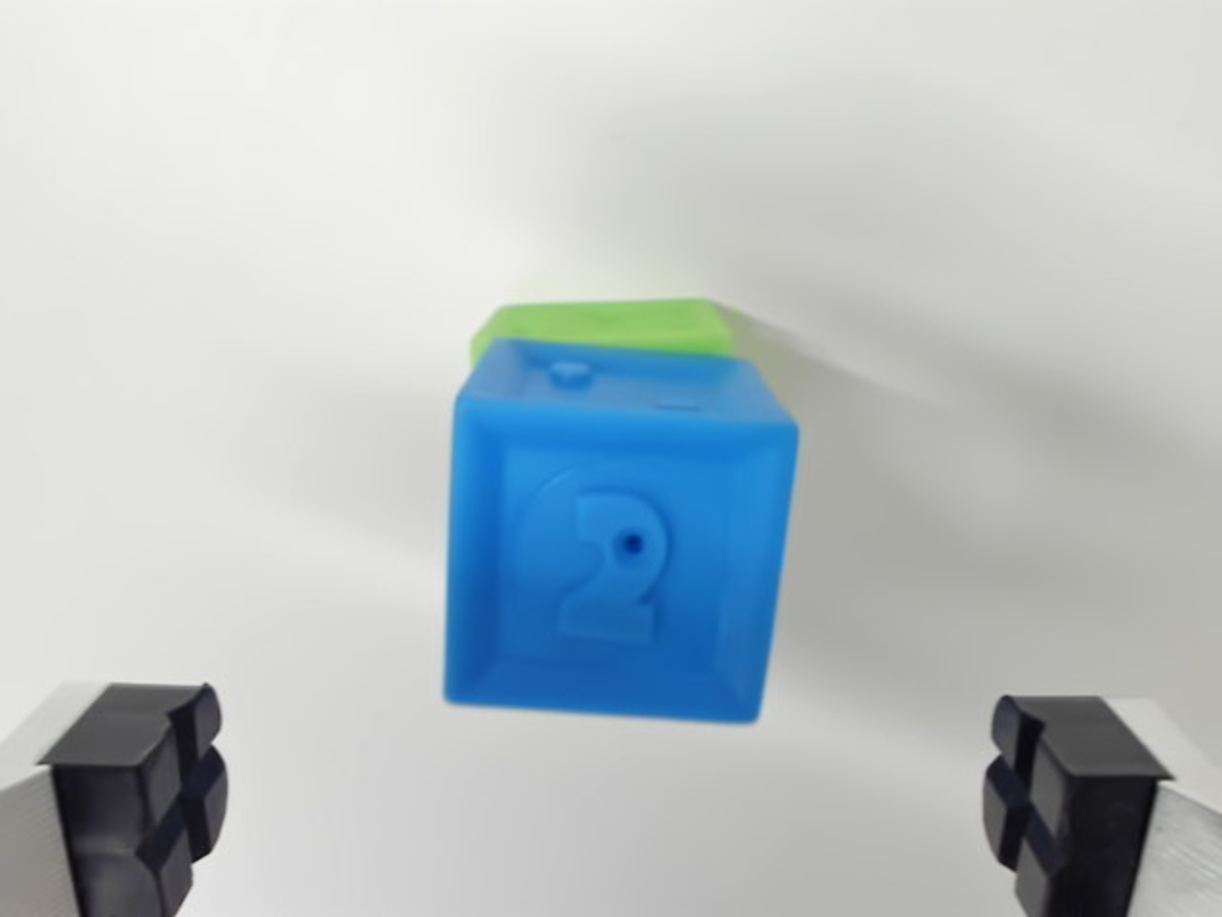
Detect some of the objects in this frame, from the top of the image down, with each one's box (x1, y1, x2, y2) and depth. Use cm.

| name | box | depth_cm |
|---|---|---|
| green toy block | [472, 298, 733, 363] | 21.5 |
| blue toy block | [447, 338, 798, 720] | 15.2 |

